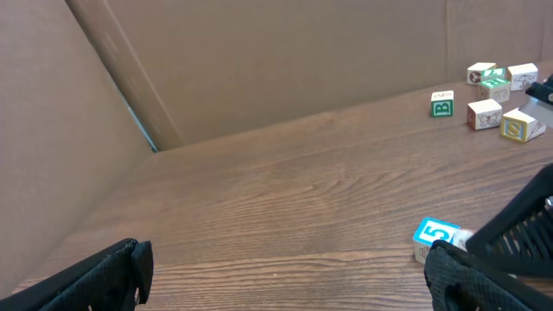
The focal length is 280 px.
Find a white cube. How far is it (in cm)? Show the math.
Location: (435, 229)
Edge pixels: (420, 262), (441, 221)
Apparent size = √((441 − 420)² + (262 − 221)²) = 46 px
True size ≈ 4.2 cm
Distance = focal length × true size ÷ apparent size = 280 × 4.2 ÷ 46 = 25.6 cm
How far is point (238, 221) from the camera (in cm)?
39.2
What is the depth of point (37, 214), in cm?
50.2
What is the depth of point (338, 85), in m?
0.598
